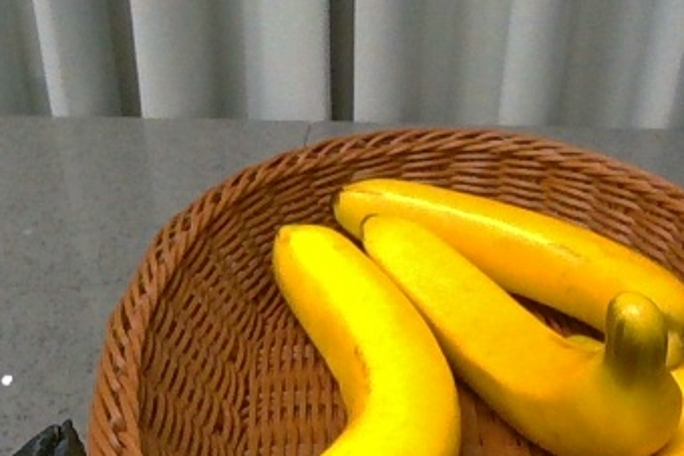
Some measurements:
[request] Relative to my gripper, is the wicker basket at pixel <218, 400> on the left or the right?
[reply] Left, as far as I can tell.
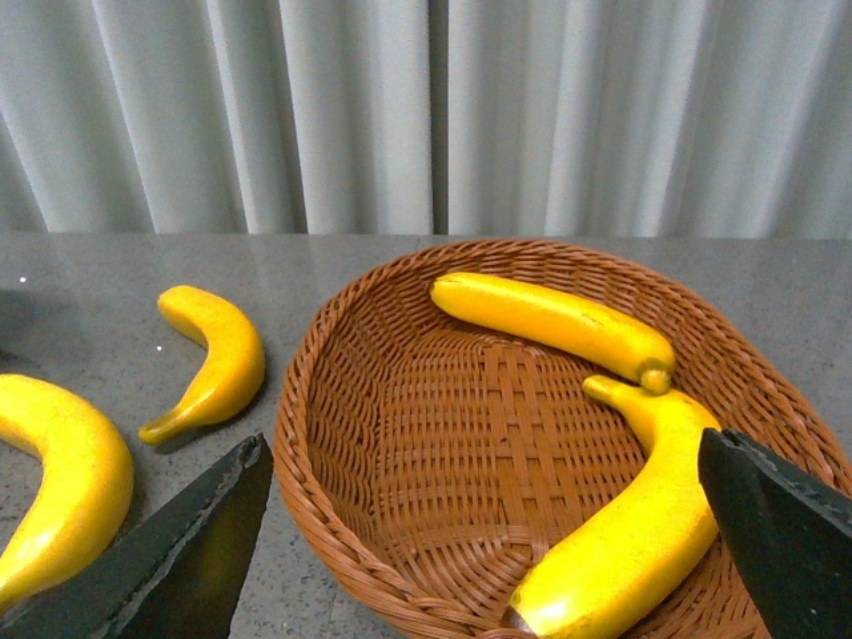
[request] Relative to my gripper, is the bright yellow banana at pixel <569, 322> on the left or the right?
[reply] Right, as far as I can tell.
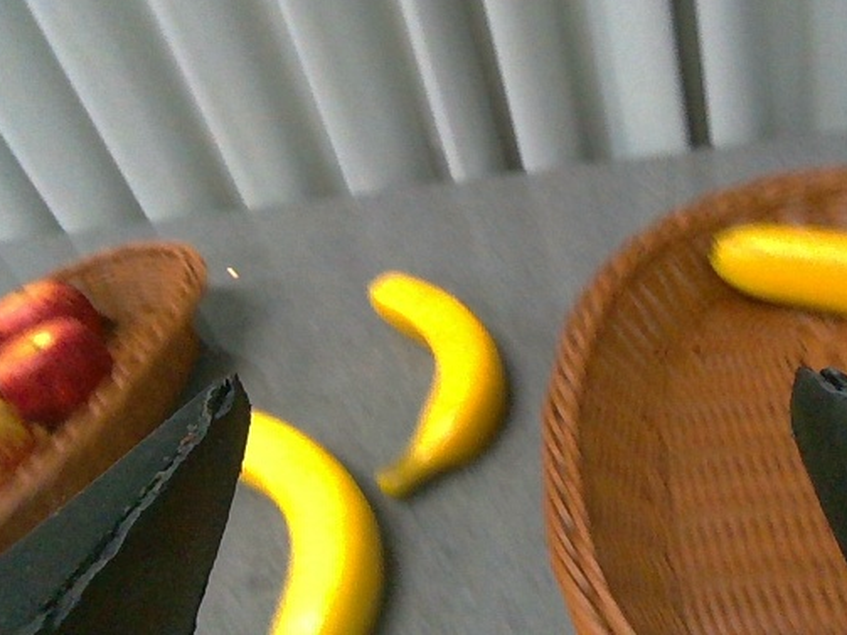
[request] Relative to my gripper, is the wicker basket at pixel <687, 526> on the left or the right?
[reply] Right, as far as I can tell.
